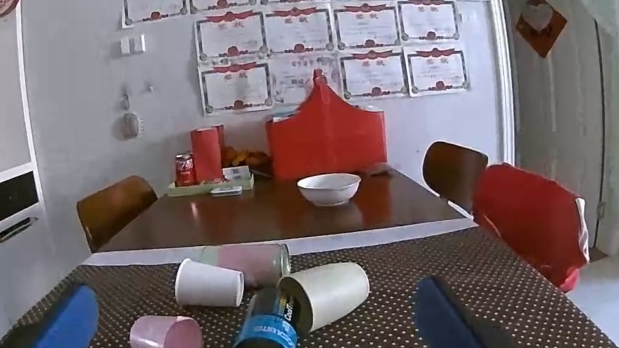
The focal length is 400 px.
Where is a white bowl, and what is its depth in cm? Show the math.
Pixel: (329, 189)
Edge pixels: (300, 190), (357, 190)
Apparent size = 357 - 300 = 57 px
Real size ≈ 15.2 cm
Depth = focal length * real size / apparent size = 400 * 15.2 / 57 = 106.7 cm
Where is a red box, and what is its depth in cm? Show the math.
Pixel: (325, 145)
Edge pixels: (265, 129), (384, 118)
Apparent size = sqrt((384 - 265)^2 + (129 - 118)^2) = 120 px
Real size ≈ 42.4 cm
Depth = focal length * real size / apparent size = 400 * 42.4 / 120 = 141.3 cm
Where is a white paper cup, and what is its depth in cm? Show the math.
Pixel: (208, 283)
Edge pixels: (175, 282), (244, 283)
Apparent size = sqrt((244 - 175)^2 + (283 - 282)^2) = 69 px
Real size ≈ 10.2 cm
Depth = focal length * real size / apparent size = 400 * 10.2 / 69 = 59.1 cm
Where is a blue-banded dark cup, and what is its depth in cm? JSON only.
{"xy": [267, 339], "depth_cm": 38.1}
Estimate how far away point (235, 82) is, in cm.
156.9
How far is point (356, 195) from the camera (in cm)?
109.1
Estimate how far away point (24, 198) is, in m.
1.571
